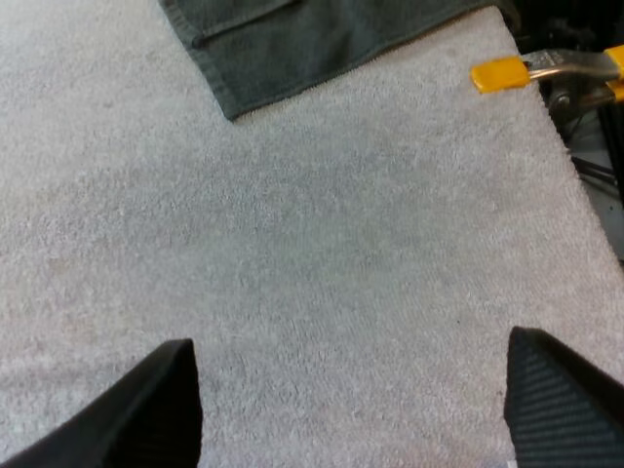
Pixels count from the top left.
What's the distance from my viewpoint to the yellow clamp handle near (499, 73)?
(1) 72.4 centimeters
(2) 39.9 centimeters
2
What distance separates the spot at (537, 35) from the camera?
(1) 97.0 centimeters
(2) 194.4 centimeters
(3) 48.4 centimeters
1
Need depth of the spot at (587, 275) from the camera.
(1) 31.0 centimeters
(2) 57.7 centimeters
1
